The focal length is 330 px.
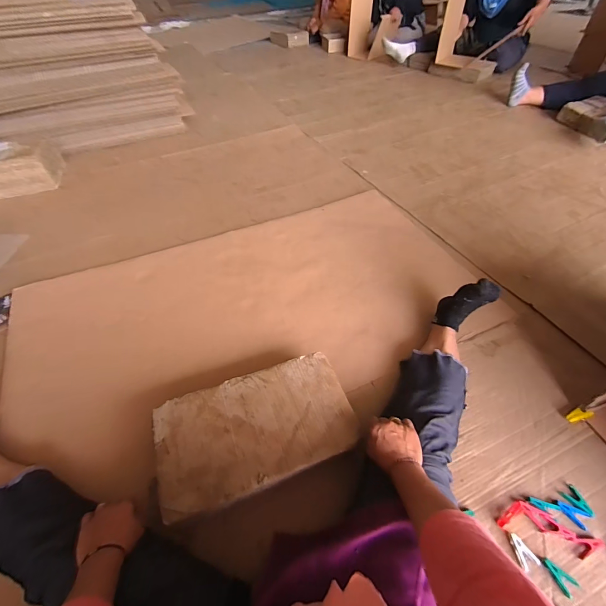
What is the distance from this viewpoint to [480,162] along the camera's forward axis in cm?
136.9

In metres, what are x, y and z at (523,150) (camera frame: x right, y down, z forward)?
(0.939, -0.652, 1.393)

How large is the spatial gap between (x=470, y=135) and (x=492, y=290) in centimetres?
114.8

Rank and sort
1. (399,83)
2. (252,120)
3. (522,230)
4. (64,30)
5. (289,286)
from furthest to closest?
1. (399,83)
2. (252,120)
3. (64,30)
4. (522,230)
5. (289,286)

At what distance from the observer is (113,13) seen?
4.096ft

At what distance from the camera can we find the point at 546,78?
1.924 m

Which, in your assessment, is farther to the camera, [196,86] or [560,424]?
[196,86]

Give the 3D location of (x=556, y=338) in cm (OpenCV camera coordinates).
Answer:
(64.4, 9.0, 82.9)

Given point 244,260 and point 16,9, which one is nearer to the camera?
point 244,260

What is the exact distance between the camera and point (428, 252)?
3.409 feet

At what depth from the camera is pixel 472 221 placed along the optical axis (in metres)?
1.128

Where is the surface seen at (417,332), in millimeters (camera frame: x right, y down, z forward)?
(298, 76, 851)

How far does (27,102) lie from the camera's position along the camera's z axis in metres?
1.408

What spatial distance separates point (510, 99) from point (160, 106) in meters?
1.716

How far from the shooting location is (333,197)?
129.7cm

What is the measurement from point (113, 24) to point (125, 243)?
35.86 inches

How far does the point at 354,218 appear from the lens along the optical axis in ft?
3.769

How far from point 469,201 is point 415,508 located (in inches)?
43.52

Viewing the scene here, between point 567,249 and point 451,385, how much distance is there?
2.353 ft

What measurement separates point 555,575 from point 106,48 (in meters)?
2.088

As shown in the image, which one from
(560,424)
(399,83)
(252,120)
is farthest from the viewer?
(399,83)

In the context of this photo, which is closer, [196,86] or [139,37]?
[139,37]

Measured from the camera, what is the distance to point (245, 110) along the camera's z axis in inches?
68.64
